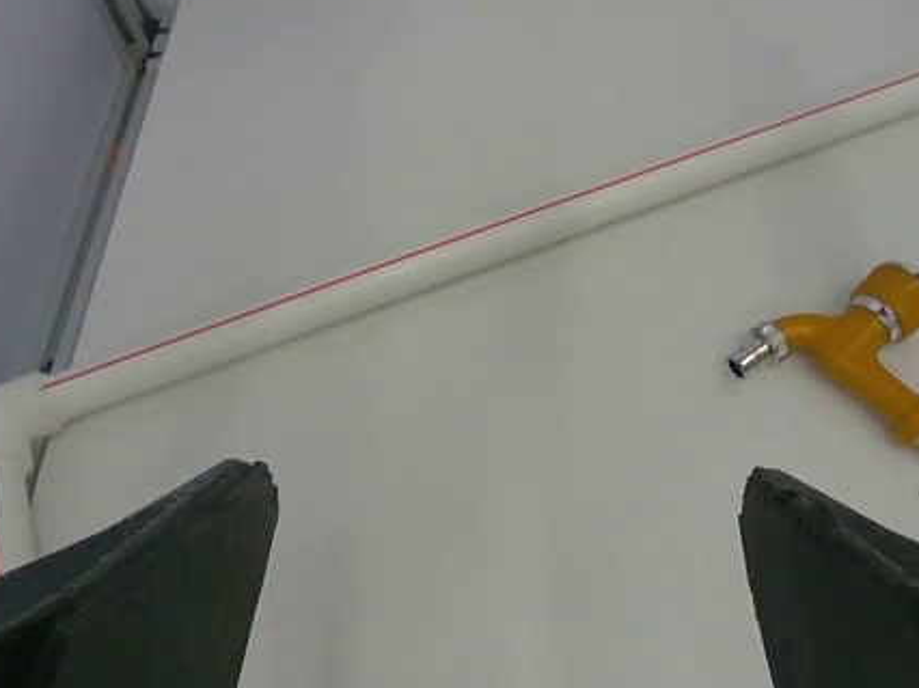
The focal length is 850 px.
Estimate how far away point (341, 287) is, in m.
0.472
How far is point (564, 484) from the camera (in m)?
0.421
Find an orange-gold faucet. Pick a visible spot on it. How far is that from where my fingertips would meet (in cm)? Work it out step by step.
Where the fingertips would meet: at (504, 488), depth ≈ 14.9 cm
Orange-gold faucet: at (894, 303), depth ≈ 42.8 cm
Forward = object depth − fingertip depth = 42.8 − 14.9 = 27.9 cm
Right of the fingertips ≈ 19.1 cm
Down from the fingertips ≈ -5.9 cm
Straight-line distance = √(forward² + right² + down²) = √(27.9² + 19.1² + (-5.9)²) = 34.3 cm
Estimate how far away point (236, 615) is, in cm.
13.1
